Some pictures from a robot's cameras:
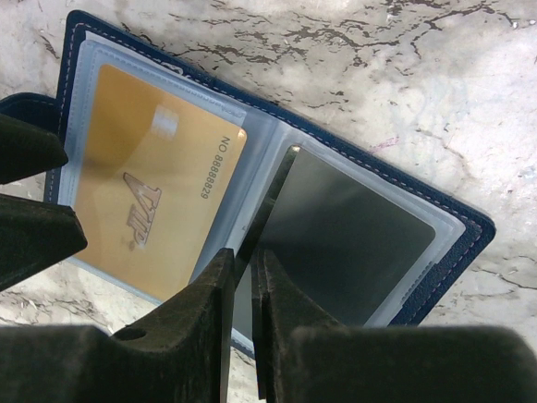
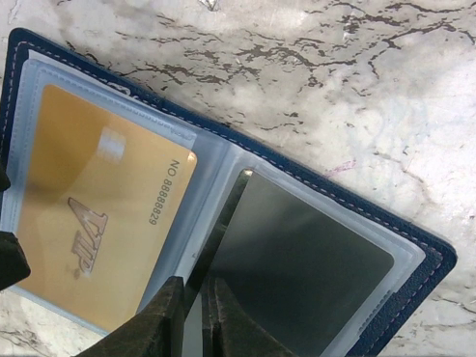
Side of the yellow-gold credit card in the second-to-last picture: left.
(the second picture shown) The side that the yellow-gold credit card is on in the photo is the left.
